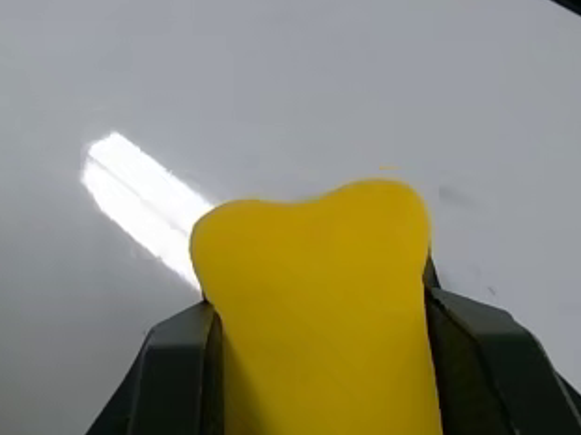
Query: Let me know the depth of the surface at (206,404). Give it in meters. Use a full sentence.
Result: Along the camera's viewing axis, the surface at (206,404) is 0.074 m out.
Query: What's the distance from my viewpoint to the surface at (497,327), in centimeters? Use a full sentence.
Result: The range from the camera to the surface at (497,327) is 8.3 cm.
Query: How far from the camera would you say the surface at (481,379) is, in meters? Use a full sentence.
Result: The surface at (481,379) sits 0.076 m from the camera.
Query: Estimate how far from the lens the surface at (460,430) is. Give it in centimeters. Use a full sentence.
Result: In camera coordinates, the surface at (460,430) has a depth of 8.1 cm.
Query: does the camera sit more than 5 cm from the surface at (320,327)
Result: Yes.
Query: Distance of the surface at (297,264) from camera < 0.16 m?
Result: Yes.
